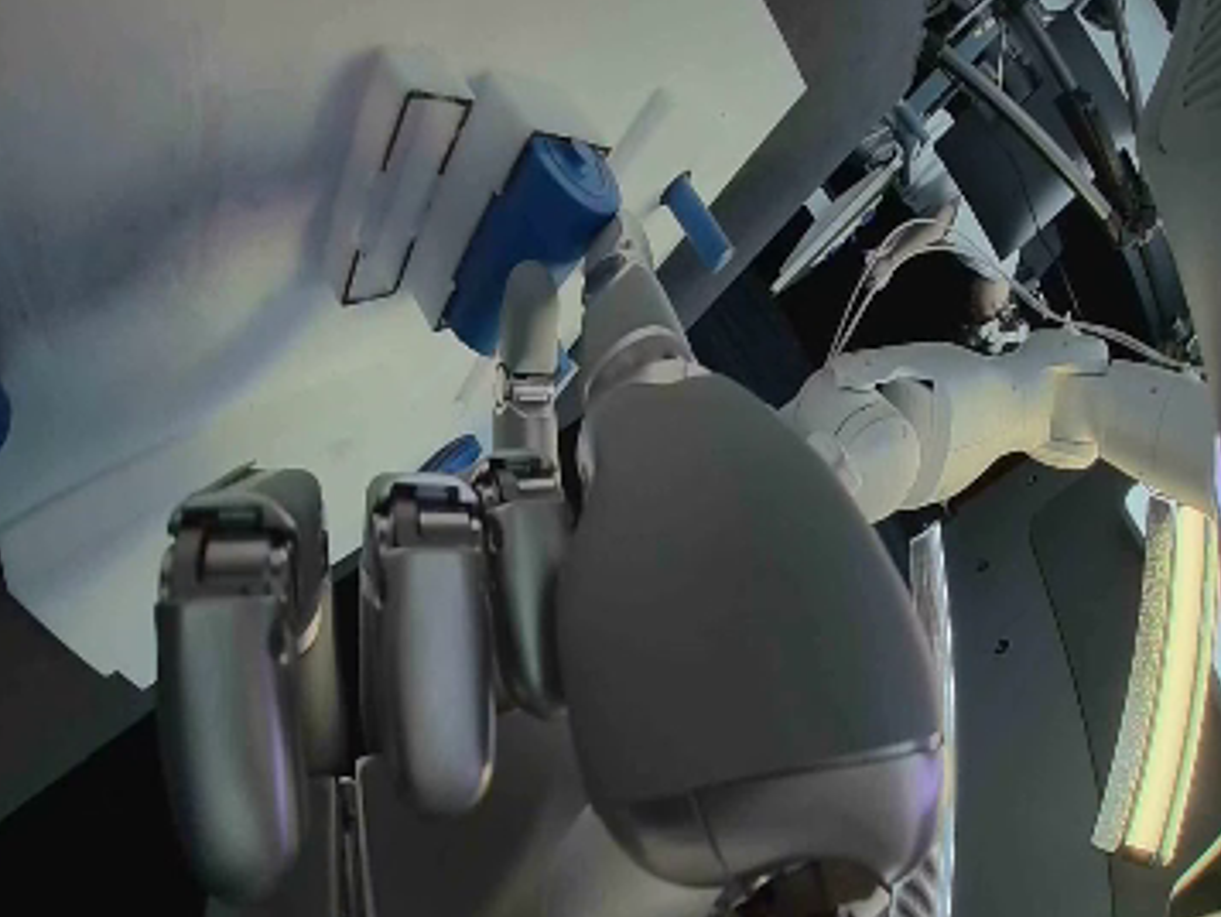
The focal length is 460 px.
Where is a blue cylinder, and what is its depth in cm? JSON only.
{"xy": [559, 193], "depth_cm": 11.6}
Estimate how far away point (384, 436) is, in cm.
23.4
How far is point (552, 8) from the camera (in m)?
0.102
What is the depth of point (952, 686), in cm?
164.0
